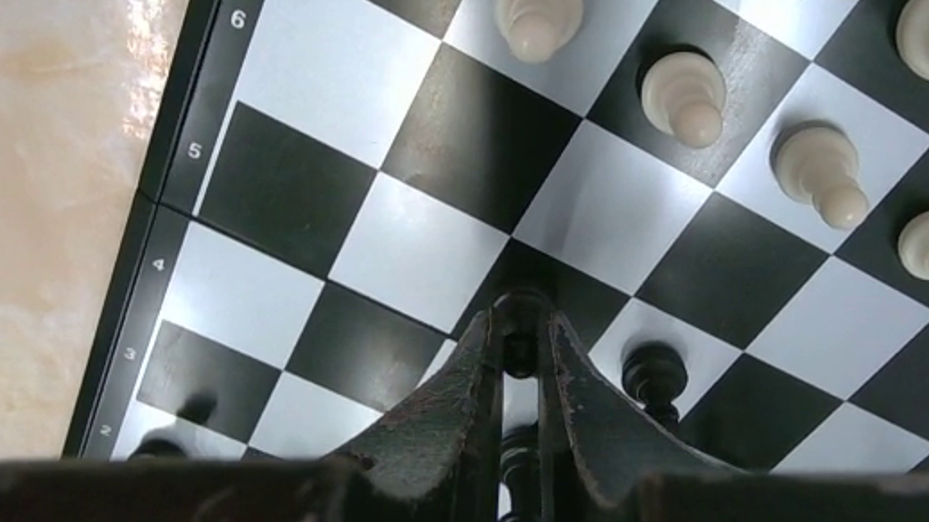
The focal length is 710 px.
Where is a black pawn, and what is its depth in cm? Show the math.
Position in the image: (655, 375)
Opposite edges: (622, 380), (682, 391)
Apparent span = sqrt((682 - 622)^2 + (391 - 380)^2) = 61 px
Real span ≈ 1.4 cm
Distance = focal length * real span / apparent span = 710 * 1.4 / 61 = 16.3 cm
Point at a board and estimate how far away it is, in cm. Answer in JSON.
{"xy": [359, 169], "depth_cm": 14.8}
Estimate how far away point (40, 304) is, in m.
0.192
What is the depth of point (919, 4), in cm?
12.2
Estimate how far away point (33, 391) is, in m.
0.208
